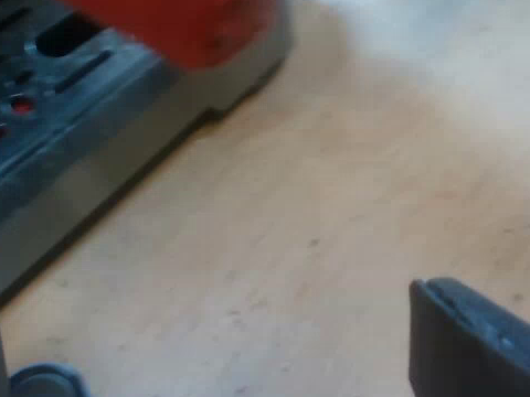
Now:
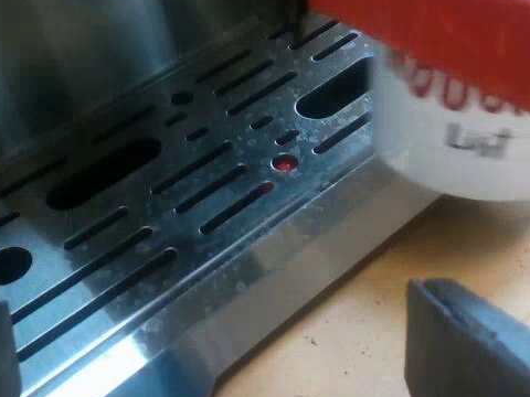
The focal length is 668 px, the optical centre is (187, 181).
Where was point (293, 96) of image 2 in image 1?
[27, 33]
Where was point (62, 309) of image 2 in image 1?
out of view
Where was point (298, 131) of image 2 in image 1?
[35, 71]
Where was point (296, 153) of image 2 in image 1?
[33, 94]
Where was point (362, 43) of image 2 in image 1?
out of view
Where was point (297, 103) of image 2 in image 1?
[33, 40]
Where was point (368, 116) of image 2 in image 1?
[107, 54]
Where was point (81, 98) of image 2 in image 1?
out of view
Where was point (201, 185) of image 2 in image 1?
out of view
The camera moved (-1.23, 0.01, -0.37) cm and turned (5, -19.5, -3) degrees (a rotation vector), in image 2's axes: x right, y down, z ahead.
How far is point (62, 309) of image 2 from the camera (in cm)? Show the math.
Match in image 1: out of view, so can't triangulate
Depth ≈ 22.6 cm
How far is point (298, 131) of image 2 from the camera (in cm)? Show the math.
Match in image 1: (35, 71)
Lens distortion: small
With the camera's turn undone = (35, 71) rotated by (-5, 19.5, 3) degrees = (270, 130)
Disparity in x = 270 − 298 = -28 px
Pixels from centre = 270 − 187 = 83 px
Depth = (focal length × move right − pixels from centre × move ahead) / disparity = (668 × (-1.23) − 83 × (-0.37)) / (-28) = (-821.64 − (-30.71)) / (-28) = -790.93 / (-28) = 28.2 cm
